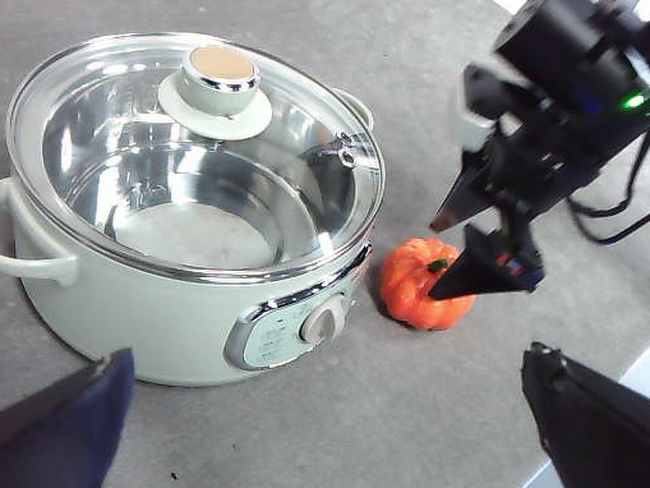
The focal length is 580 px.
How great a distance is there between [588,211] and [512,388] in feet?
0.962

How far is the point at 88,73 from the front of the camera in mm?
417

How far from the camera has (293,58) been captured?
0.748 m

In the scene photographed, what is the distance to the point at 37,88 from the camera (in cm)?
38.7

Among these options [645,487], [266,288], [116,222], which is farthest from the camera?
[116,222]

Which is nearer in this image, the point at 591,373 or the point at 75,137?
the point at 591,373

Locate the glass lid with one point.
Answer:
(201, 144)

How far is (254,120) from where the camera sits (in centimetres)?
35.8

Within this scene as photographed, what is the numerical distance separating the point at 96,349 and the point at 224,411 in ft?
0.321

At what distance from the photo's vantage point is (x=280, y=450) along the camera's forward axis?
404mm

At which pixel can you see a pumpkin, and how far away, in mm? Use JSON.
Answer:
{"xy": [422, 285], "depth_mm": 476}

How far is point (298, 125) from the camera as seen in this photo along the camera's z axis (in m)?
0.466

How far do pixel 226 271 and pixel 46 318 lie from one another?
0.159 meters

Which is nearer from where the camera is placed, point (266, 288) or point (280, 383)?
point (266, 288)

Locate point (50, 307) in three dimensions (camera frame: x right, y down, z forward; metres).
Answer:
(-0.180, 0.042, 0.385)

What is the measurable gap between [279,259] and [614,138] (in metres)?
0.268

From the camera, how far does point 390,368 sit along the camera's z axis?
0.471 meters

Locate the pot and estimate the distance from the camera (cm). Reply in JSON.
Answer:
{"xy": [181, 285], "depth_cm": 32.1}

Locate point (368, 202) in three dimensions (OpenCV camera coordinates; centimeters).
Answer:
(3.0, -2.8, 39.4)

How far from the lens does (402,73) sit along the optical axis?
0.793m
